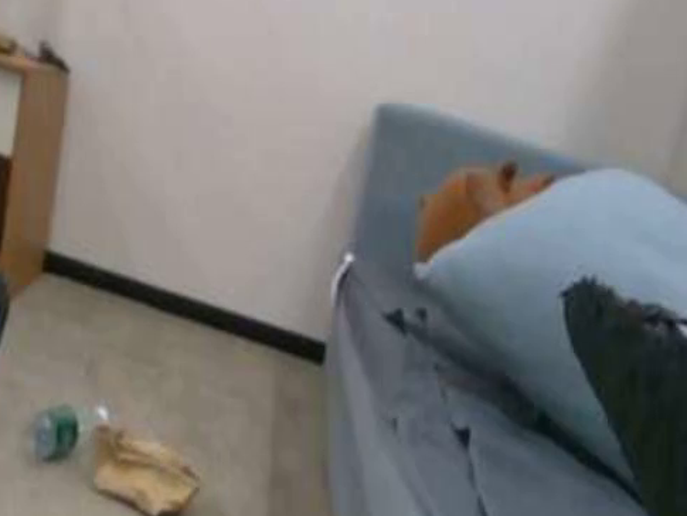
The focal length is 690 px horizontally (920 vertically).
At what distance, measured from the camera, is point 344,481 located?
3.573ft

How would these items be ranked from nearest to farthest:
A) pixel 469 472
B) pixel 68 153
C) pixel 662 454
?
pixel 662 454
pixel 469 472
pixel 68 153

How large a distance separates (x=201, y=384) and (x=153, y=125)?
59.9cm

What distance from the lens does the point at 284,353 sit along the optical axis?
6.296ft

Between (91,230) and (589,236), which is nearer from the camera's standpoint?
(589,236)

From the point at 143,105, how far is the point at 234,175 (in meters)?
0.286

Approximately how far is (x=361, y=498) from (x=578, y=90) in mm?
1287

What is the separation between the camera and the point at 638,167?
6.380 feet

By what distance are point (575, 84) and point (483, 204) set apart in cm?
65.0

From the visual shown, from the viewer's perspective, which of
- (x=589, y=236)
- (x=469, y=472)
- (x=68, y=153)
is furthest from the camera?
(x=68, y=153)

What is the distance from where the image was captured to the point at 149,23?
1.825 meters

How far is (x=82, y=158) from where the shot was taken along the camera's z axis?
6.039ft

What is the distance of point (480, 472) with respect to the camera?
70.3cm

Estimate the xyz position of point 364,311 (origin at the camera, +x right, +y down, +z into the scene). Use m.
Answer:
(0.032, 0.071, 1.238)

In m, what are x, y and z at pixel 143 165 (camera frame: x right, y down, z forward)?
(-0.554, -0.193, 1.859)

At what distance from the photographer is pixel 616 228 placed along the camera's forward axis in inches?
37.44

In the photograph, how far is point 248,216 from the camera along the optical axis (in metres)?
1.896

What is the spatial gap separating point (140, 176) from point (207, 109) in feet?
0.757

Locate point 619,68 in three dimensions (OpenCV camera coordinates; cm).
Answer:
(69.2, -36.0, 191.0)

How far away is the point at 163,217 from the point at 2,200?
44.2 centimetres

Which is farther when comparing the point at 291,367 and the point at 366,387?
the point at 291,367

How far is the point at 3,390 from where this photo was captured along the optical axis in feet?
4.039
